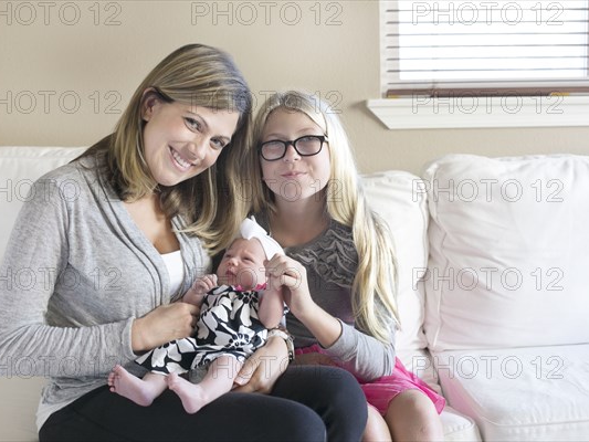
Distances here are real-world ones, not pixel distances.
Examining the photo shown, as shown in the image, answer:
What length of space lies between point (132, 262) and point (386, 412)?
22.9 inches

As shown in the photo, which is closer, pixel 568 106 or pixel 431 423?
pixel 431 423

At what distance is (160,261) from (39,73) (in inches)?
40.4

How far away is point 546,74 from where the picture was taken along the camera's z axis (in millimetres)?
2369

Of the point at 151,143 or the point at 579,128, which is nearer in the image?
the point at 151,143

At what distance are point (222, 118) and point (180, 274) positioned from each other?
333 mm

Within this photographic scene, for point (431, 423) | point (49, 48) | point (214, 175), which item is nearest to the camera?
point (431, 423)

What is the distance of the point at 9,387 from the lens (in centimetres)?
170

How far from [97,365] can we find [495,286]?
107 centimetres

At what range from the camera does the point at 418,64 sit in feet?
7.64

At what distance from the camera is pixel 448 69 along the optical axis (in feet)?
7.67

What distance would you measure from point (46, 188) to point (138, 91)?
0.90 feet

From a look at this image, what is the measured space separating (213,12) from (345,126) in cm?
52

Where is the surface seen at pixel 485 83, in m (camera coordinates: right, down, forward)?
(0.62, -0.45, 2.34)

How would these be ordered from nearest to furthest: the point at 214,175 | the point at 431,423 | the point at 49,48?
the point at 431,423 < the point at 214,175 < the point at 49,48

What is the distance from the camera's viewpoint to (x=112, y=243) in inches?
55.1

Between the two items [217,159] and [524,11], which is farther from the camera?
[524,11]

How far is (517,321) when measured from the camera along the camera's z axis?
1.91 m

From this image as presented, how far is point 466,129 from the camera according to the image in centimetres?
229

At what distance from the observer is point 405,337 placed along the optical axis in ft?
6.36

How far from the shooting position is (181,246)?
1.52 m

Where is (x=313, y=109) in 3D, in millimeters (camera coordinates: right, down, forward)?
(41, -245, 1596)

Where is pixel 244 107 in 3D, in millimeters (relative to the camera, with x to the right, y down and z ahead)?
(-105, -238, 1526)
